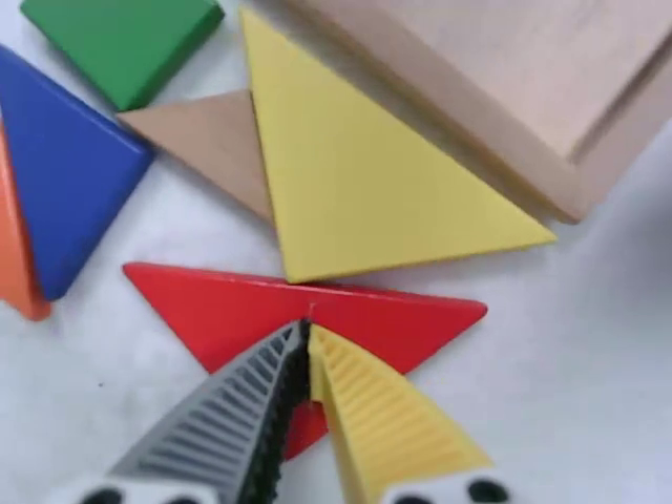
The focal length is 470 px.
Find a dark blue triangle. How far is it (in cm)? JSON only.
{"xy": [78, 163], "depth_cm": 12.2}
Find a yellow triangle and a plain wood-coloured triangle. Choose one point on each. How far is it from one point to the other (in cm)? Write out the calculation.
Yellow triangle: pixel (368, 198), depth ≈ 11.6 cm
Plain wood-coloured triangle: pixel (208, 133), depth ≈ 12.1 cm
Difference in the image plane ≈ 4.4 cm
Depth difference = 12.1 - 11.6 = 0.5 cm
Straight-line distance = sqrt(difference in the image plane^2 + depth difference^2) = sqrt(4.4^2 + 0.5^2) = 4.4 cm
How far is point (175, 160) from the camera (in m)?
0.126
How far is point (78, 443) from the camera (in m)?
0.134
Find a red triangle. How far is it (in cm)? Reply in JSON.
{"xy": [221, 312], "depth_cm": 12.5}
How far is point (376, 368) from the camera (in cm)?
10.9
